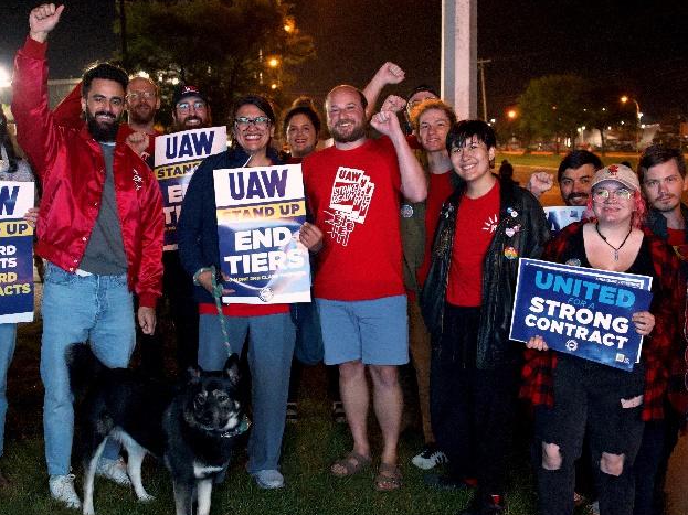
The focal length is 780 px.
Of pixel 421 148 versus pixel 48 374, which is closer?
pixel 48 374

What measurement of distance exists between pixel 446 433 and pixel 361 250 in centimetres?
124

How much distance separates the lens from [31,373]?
23.7 ft

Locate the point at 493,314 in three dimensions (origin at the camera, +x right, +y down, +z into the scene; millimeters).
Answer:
(804, 313, 4305)

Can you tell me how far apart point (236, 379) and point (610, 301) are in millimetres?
1887

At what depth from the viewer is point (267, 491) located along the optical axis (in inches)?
185

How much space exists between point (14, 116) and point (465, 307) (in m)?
2.68

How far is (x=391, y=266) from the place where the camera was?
15.7ft

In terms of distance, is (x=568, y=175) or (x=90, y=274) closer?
(x=90, y=274)

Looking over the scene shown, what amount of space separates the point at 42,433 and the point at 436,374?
9.81 feet

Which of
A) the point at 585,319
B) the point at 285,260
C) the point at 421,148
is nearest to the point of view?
the point at 585,319

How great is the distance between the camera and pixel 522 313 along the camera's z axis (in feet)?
13.1

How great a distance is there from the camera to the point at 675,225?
4.49 metres

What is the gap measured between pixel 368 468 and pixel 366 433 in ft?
0.73

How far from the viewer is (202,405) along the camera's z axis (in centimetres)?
393

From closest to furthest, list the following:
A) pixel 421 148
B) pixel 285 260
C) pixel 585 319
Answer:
pixel 585 319 → pixel 285 260 → pixel 421 148

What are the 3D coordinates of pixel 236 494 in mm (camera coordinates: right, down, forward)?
(-647, 1433, 4655)

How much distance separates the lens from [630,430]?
3.82 meters

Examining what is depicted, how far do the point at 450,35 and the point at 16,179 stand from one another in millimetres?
3626

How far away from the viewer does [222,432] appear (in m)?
3.94

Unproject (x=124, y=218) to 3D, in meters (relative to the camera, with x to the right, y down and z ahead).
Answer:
(-1.26, -0.22, 4.43)

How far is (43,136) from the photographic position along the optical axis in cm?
414

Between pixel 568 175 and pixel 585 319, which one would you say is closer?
pixel 585 319
